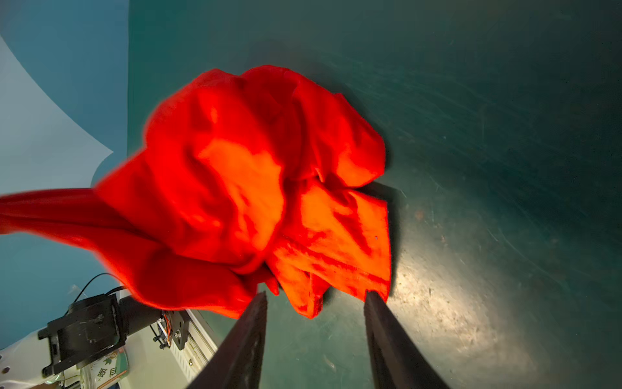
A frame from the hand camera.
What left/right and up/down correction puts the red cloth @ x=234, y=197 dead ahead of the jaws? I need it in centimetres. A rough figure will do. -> left: 6, up: 1
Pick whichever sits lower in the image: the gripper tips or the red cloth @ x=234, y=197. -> the gripper tips
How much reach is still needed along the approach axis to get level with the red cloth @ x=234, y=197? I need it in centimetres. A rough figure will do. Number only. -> 8
